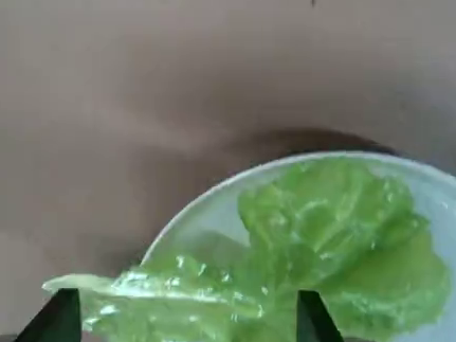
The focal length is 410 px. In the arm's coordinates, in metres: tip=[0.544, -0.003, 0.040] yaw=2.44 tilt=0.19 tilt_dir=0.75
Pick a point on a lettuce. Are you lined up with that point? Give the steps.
Lettuce: pixel (295, 246)
Going straight down, the gripper lands at: (193, 280)
Error right in the picture ~ 0.042 m
Error up in the picture ~ 0.013 m
Picture right, in the arm's axes = (cos(yaw), sin(yaw)) = (cos(2.44), sin(2.44)) = (-0.764, 0.645)
Picture up, in the arm's axes = (-sin(yaw), cos(yaw)) = (-0.645, -0.764)
Move = error right * picture right + error up * picture up = 0.042 * (-0.764, 0.645) + 0.013 * (-0.645, -0.764) = (-0.040, 0.017) m
Target = tip + move = (0.544, -0.003) + (-0.040, 0.017) = (0.504, 0.014) m
Distance to move = sqrt((-0.040)**2 + 0.017**2) = 0.043 m
Lined up (within 0.02 m)? 0.043 >= 0.02, so no
